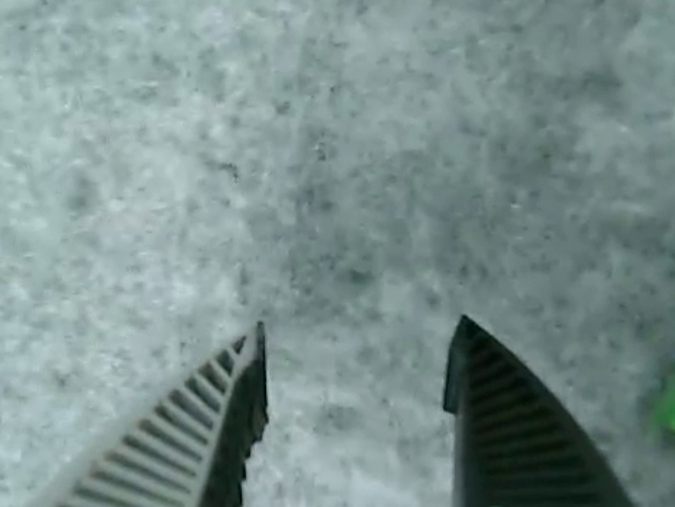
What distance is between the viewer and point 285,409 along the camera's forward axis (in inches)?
5.50

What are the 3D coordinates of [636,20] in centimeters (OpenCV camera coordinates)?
(5.8, -4.5, 12.7)

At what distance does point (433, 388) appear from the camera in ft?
0.453

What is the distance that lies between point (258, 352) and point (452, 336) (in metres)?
0.037

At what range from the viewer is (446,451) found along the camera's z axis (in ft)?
0.459

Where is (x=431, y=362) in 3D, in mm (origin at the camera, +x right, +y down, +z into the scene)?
(20, 23, 137)

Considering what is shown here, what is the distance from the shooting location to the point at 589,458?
3.50 inches

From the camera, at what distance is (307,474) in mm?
142

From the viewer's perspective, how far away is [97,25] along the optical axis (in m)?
0.129

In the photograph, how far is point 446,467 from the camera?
140mm

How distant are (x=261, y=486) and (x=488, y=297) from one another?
6.4 centimetres

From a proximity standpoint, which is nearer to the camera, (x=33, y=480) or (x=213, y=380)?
(x=213, y=380)

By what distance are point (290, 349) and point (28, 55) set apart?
0.259ft

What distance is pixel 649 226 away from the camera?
0.132 m

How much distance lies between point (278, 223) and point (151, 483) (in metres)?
0.061

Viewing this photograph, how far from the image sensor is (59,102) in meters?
0.131

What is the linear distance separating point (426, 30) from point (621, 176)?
48 millimetres

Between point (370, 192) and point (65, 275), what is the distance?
0.066 meters

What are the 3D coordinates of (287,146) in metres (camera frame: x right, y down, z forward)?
(-0.010, -0.022, 0.131)
